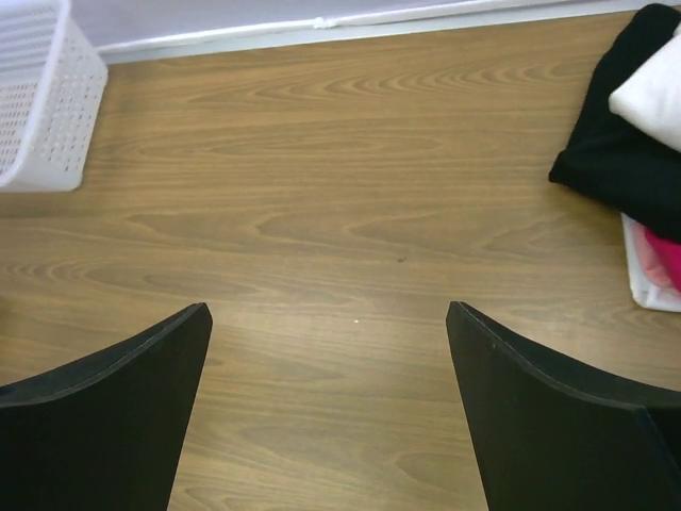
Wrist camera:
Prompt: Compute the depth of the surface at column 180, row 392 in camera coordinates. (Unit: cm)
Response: Close to 12 cm.

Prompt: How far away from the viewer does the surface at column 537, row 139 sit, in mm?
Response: It's 397 mm away.

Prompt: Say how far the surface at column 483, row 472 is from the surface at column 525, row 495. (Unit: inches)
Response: 1 in

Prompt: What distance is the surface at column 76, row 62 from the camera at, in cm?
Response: Around 52 cm.

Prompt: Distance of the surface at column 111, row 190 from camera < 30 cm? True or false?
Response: false

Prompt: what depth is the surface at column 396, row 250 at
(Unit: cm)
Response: That's 41 cm.

